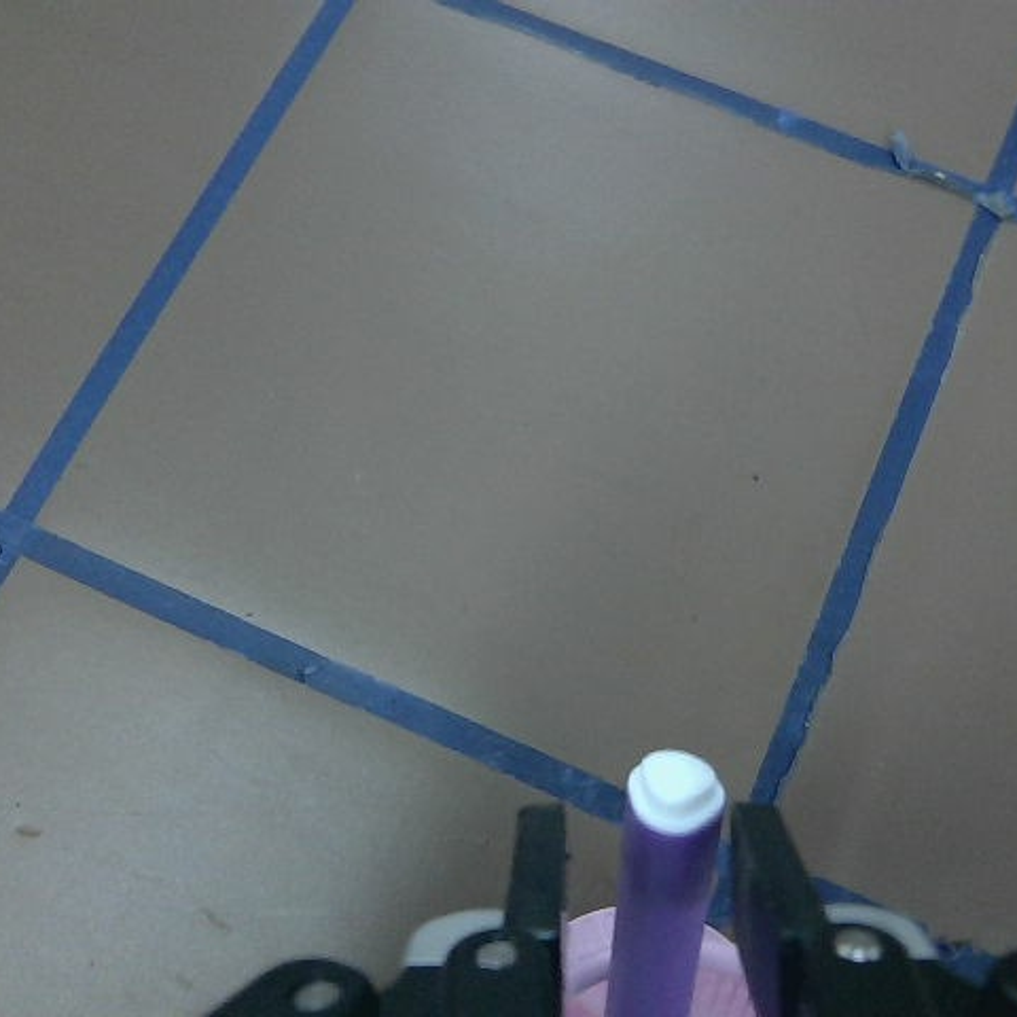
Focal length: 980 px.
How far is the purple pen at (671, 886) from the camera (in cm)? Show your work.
Actual size ≈ 1.4 cm
Edges: (622, 881), (708, 890)
Size in pixels = sqrt((708 - 622)^2 + (890 - 881)^2) = 86 px
Depth = focal length * actual size / size in pixels = 980 * 1.4 / 86 = 16.0 cm
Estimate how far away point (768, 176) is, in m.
0.346
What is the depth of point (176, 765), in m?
0.288
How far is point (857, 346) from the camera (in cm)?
32.8
